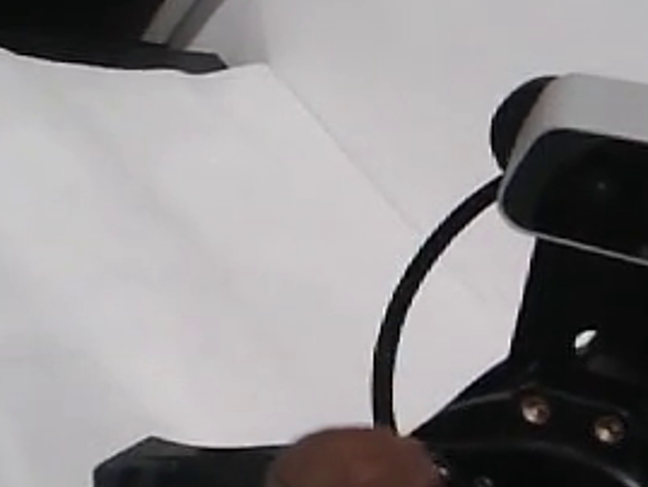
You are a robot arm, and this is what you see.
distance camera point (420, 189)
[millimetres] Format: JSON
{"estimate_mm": 828}
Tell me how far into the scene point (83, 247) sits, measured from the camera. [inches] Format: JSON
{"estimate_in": 21.2}
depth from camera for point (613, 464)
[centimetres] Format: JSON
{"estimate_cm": 17.3}
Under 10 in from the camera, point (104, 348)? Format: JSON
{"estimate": false}
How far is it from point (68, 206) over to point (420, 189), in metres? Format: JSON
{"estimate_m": 0.330}
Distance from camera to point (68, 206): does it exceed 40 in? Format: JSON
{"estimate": false}
